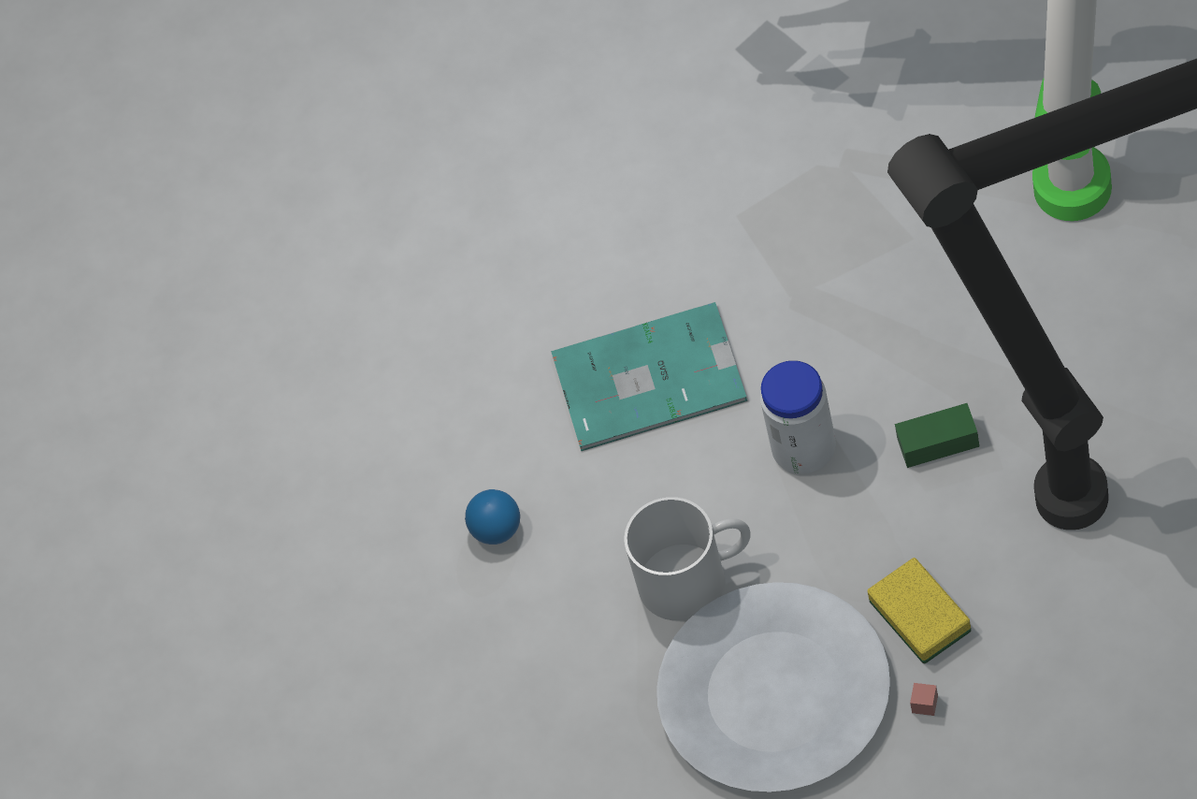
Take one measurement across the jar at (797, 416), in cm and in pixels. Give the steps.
Physical span ≈ 6.5 cm
Edges: (766, 424), (829, 409)
Apparent span = √((829 - 766)² + (424 - 409)²) = 65 px
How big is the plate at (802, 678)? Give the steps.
Physical span ≈ 23.2 cm
Edges: (660, 717), (886, 656)
Apparent span = √((886 - 660)² + (717 - 656)²) = 234 px
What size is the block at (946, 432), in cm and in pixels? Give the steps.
Physical span ≈ 8.0 cm
Edges: (899, 446), (975, 424)
Apparent span = √((975 - 899)² + (446 - 424)²) = 79 px
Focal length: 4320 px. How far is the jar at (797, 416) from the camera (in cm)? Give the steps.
Distance from the camera = focal length × physical span / apparent span = 4320 × 6.5 / 65 = 432.0 cm
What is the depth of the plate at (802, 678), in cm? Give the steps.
Distance from the camera = focal length × physical span / apparent span = 4320 × 23.2 / 234 = 428.3 cm
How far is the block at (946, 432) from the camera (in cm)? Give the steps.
Distance from the camera = focal length × physical span / apparent span = 4320 × 8.0 / 79 = 437.5 cm
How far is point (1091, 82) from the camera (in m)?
4.434
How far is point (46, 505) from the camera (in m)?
4.547
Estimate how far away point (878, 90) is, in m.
4.663
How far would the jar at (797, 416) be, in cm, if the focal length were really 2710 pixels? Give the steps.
Distance from the camera = focal length × physical span / apparent span = 2710 × 6.5 / 65 = 271.0 cm
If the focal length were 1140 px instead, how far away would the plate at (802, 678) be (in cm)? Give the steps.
Distance from the camera = focal length × physical span / apparent span = 1140 × 23.2 / 234 = 113.0 cm
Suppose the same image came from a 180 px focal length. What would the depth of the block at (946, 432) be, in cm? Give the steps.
Distance from the camera = focal length × physical span / apparent span = 180 × 8.0 / 79 = 18.2 cm
